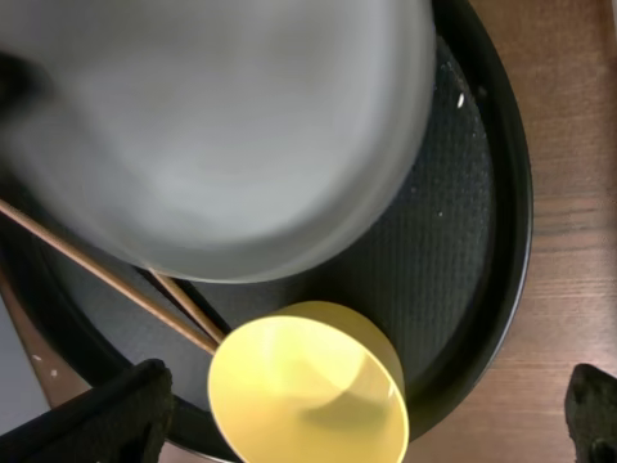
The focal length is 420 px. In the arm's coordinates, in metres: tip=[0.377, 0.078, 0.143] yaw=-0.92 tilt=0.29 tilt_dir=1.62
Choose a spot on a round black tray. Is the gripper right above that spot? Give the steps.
Round black tray: pixel (428, 275)
Going straight down, the gripper lands at: (431, 226)
Error right in the picture ≈ 0.000 m
Error up in the picture ≈ -0.029 m
Picture right, in the arm's axes = (cos(yaw), sin(yaw)) = (cos(-0.92), sin(-0.92)) = (0.606, -0.796)
Picture up, in the arm's axes = (-sin(yaw), cos(yaw)) = (0.796, 0.606)
Move = error right * picture right + error up * picture up = 0.000 * (0.606, -0.796) + (-0.029) * (0.796, 0.606) = (-0.023, -0.018) m
Target = tip + move = (0.377, 0.078) + (-0.023, -0.018) = (0.354, 0.060) m
Distance to move = sqrt((-0.023)^2 + (-0.018)^2) = 0.029 m
Lined up (within 0.02 m)? 0.029 >= 0.02, so no
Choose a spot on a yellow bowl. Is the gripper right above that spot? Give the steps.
Yellow bowl: pixel (306, 381)
Going straight down, the gripper lands at: (431, 226)
Error right in the picture ≈ -0.075 m
Error up in the picture ≈ -0.109 m
Picture right, in the arm's axes = (cos(yaw), sin(yaw)) = (cos(-0.92), sin(-0.92)) = (0.606, -0.796)
Picture up, in the arm's axes = (-sin(yaw), cos(yaw)) = (0.796, 0.606)
Move = error right * picture right + error up * picture up = -0.075 * (0.606, -0.796) + (-0.109) * (0.796, 0.606) = (-0.132, -0.006) m
Target = tip + move = (0.377, 0.078) + (-0.132, -0.006) = (0.245, 0.072) m
Distance to move = sqrt((-0.132)^2 + (-0.006)^2) = 0.132 m
Lined up (within 0.02 m)? 0.132 >= 0.02, so no
